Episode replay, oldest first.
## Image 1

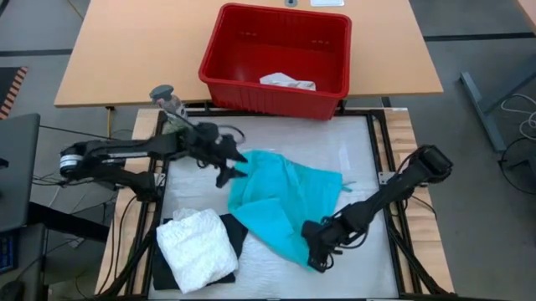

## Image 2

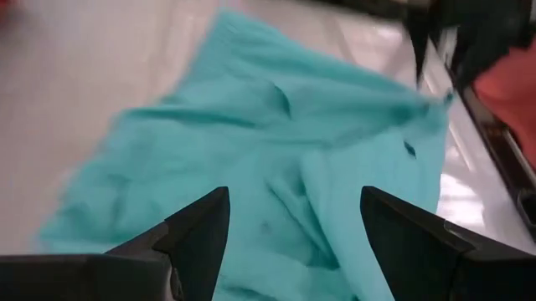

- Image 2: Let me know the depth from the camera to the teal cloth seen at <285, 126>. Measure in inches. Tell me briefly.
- It's 14.5 inches away.
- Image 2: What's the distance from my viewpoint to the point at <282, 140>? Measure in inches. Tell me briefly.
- Maybe 13.8 inches.
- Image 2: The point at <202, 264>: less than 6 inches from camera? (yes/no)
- yes
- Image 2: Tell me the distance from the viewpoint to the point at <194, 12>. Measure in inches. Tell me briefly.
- 18.2 inches from the camera.
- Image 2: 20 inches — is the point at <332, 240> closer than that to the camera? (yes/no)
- yes
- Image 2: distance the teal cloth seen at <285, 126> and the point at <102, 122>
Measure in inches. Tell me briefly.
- Roughly 8.7 inches.
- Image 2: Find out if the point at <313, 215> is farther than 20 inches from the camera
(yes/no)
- no
